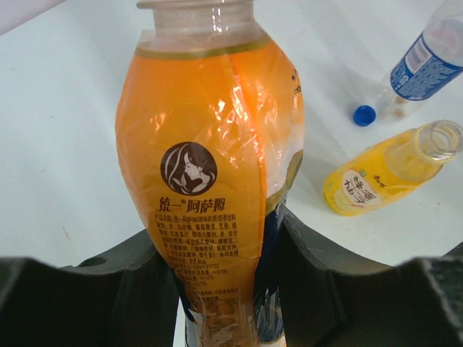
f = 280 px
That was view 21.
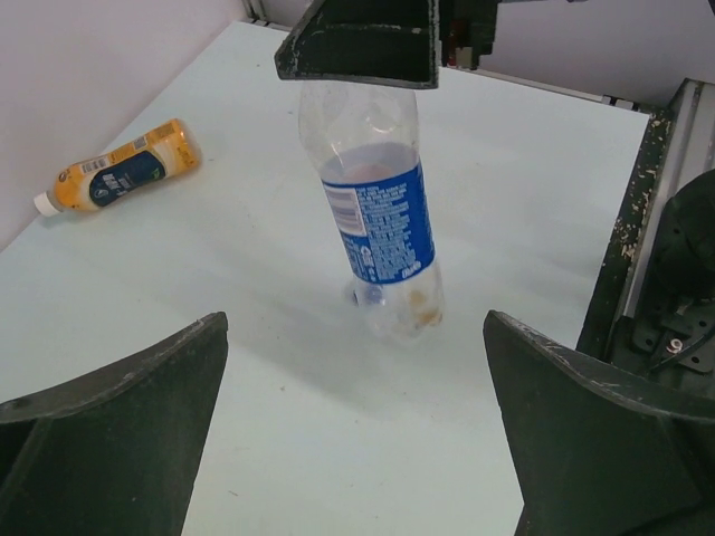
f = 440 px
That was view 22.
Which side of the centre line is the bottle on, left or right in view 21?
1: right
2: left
1
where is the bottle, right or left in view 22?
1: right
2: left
2
